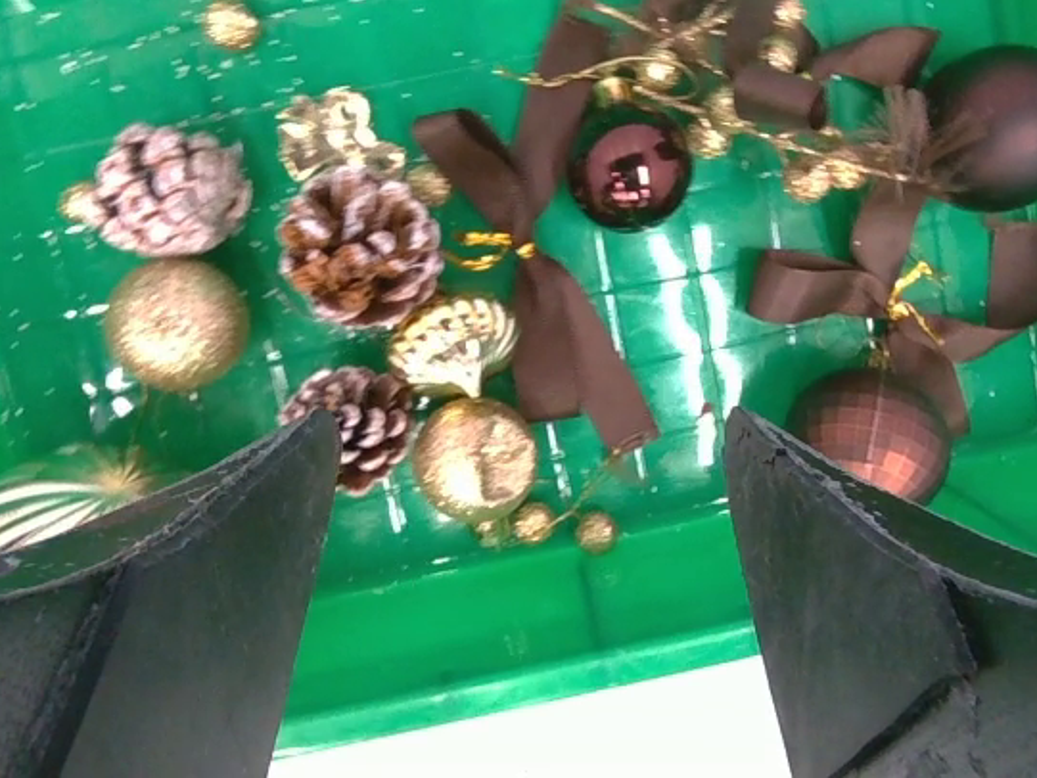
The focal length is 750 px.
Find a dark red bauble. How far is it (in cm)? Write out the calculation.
Location: (1030, 102)
Endpoints: (998, 47), (1026, 204)
Apparent span = sqrt((1026 - 998)^2 + (204 - 47)^2) = 159 px
Actual span ≈ 4.4 cm
Depth = focal length * actual span / apparent span = 750 * 4.4 / 159 = 20.8 cm
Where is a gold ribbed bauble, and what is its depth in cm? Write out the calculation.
Location: (177, 313)
Endpoints: (177, 259), (177, 389)
Apparent span = 389 - 259 = 130 px
Actual span ≈ 3.6 cm
Depth = focal length * actual span / apparent span = 750 * 3.6 / 130 = 20.8 cm
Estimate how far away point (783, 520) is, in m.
0.11
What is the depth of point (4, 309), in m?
0.23
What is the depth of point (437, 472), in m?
0.22
